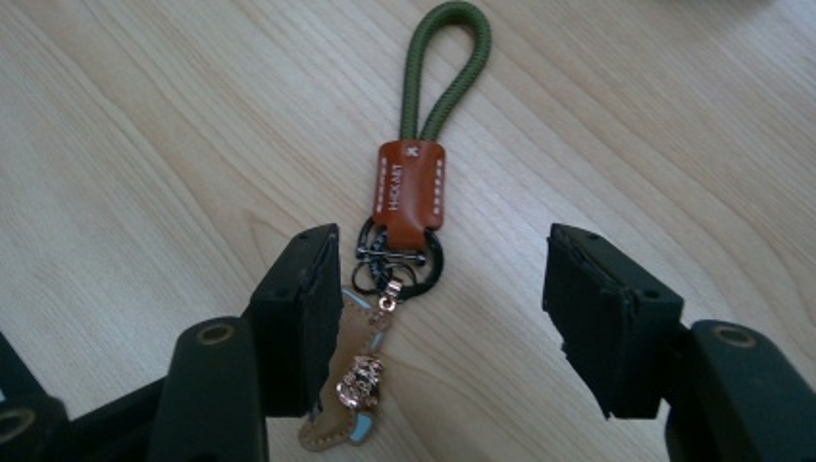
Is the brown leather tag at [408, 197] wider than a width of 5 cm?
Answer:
No
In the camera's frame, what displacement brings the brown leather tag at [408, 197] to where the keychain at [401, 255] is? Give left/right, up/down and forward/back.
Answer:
Left by 0.3 cm, then down by 2.1 cm, then forward by 0.2 cm
